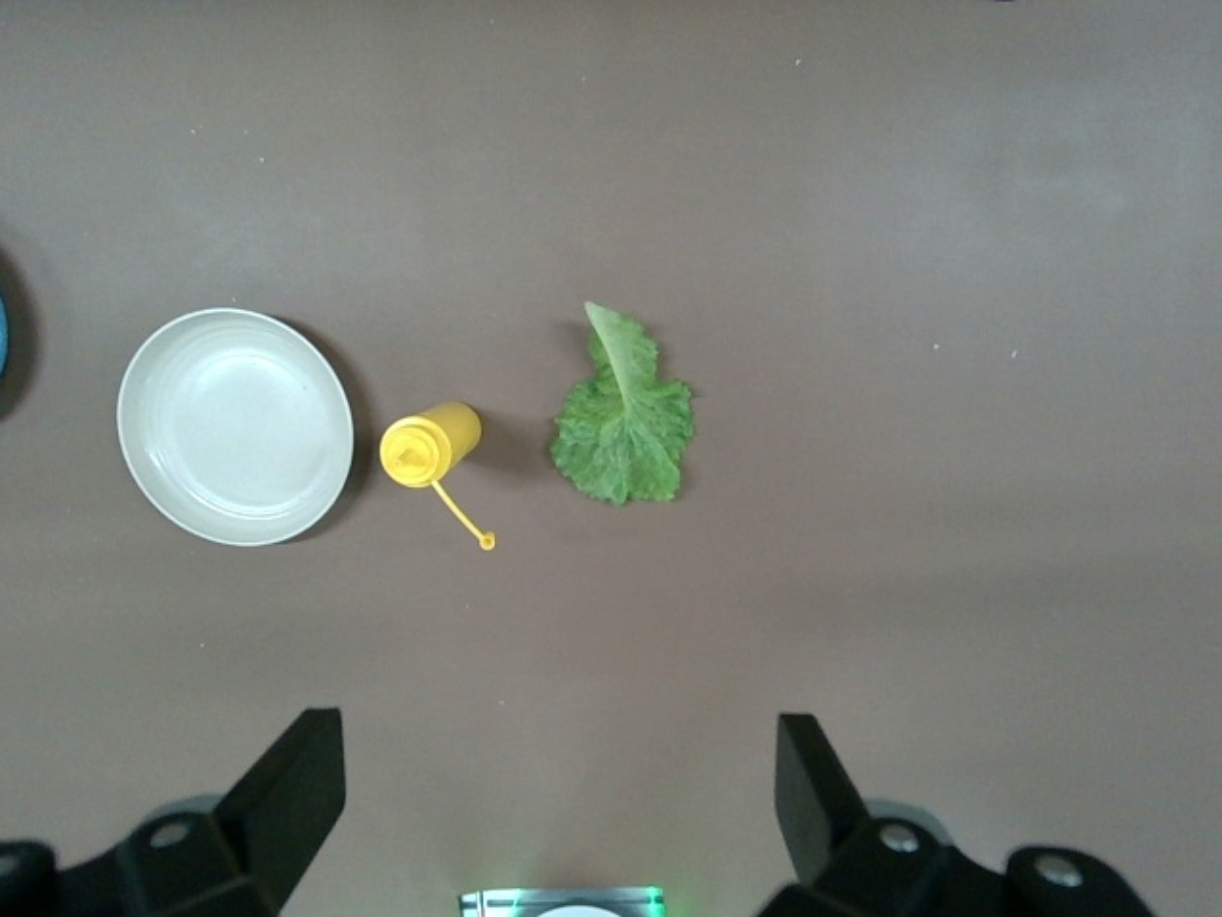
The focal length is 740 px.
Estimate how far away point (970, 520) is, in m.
0.633
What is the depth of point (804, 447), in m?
0.625
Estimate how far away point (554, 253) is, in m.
0.602
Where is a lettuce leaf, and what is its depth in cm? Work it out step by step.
Location: (625, 413)
Endpoints: (604, 502), (649, 334)
Span in pixels = √((649 − 604)² + (502 − 334)²) = 174 px
Physical span ≈ 14.5 cm
Distance = focal length × physical span ÷ span in pixels = 740 × 14.5 ÷ 174 = 61.7 cm
